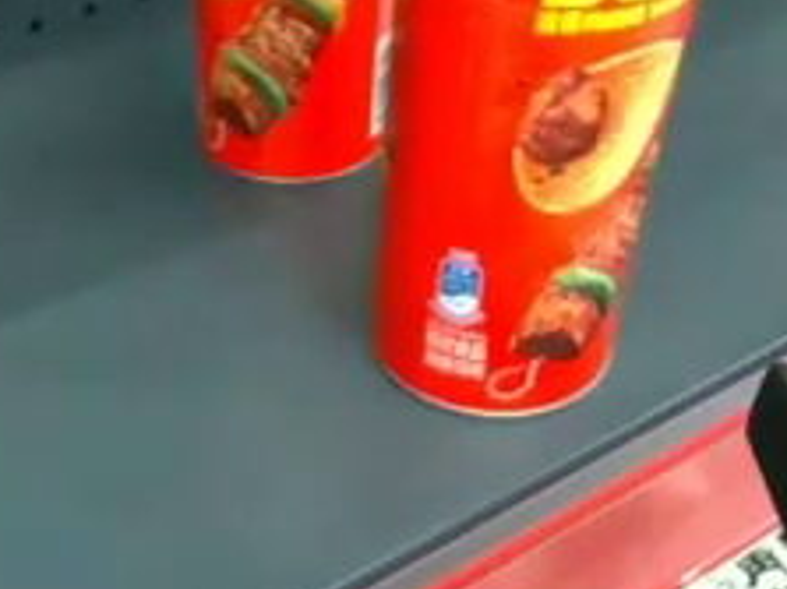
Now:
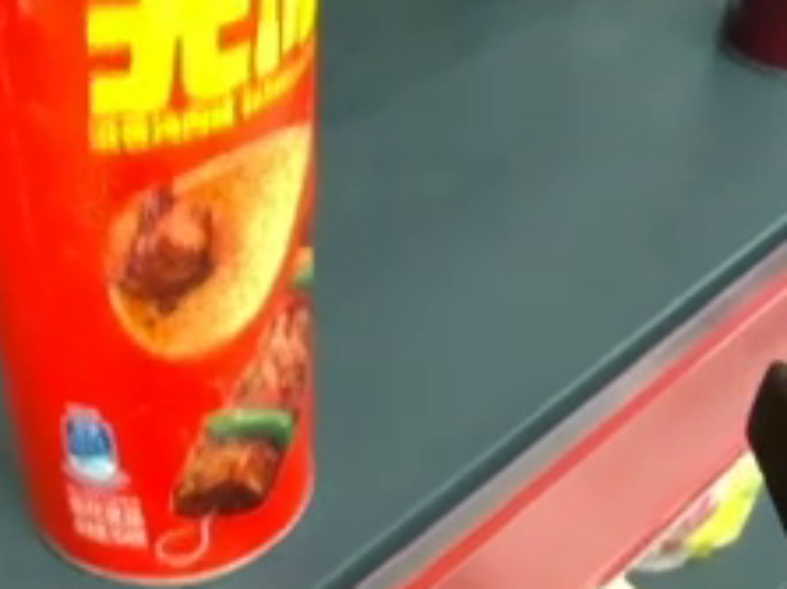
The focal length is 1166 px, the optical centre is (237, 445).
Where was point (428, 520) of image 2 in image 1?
[708, 396]
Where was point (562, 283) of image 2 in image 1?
out of view
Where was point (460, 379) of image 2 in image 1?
[739, 293]
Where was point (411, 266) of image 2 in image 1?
[695, 202]
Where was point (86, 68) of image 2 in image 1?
out of view
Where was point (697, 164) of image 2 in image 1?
out of view
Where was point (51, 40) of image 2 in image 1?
out of view
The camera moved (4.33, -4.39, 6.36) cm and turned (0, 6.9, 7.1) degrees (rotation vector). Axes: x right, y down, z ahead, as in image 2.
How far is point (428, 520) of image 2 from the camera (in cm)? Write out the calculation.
Same point in image 1: (708, 396)
Lens distortion: small
Corrected for the turn = (708, 396) rotated by (0, -6.9, -7.1) degrees = (543, 351)
Disparity in y = 351 − 520 = -169 px
Pixels from centre = 351 − 445 = -94 px
Depth = (focal length × move down − pixels from centre × move ahead) / disparity = (1166 × (-4.39) − (-94) × 6.36) / (-169) = (-5118.74 − (-597.84)) / (-169) = -4520.9 / (-169) = 26.8 cm
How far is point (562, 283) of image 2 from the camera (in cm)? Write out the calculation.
Same point in image 1: out of view, so can't triangulate
Estimated depth ≈ 32.6 cm
